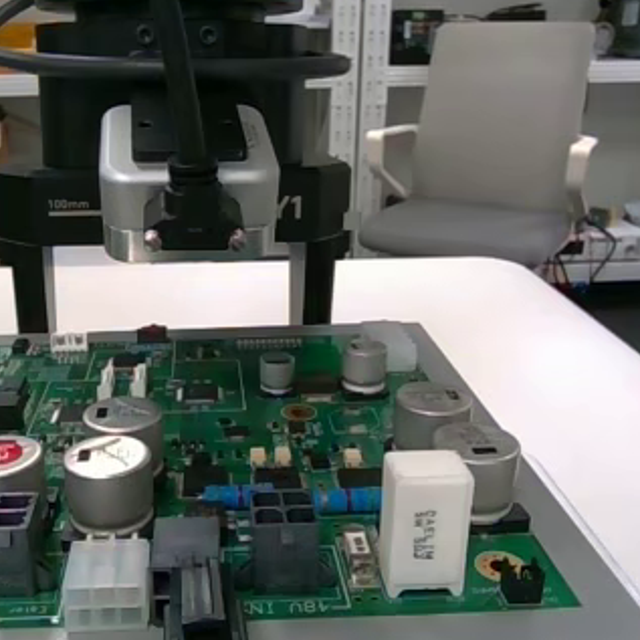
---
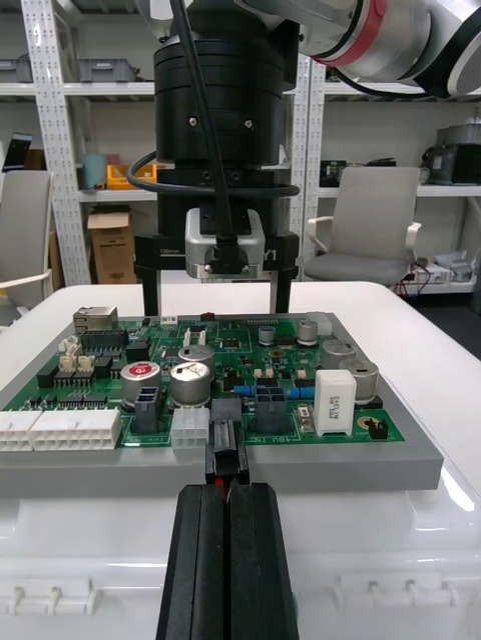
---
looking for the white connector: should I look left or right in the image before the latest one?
left

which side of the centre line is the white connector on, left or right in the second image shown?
left

